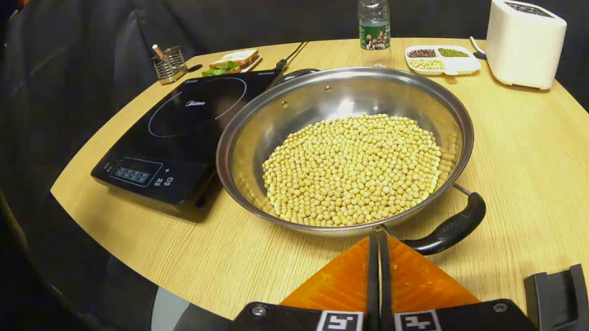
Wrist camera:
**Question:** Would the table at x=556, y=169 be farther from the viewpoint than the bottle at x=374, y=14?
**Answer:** No.

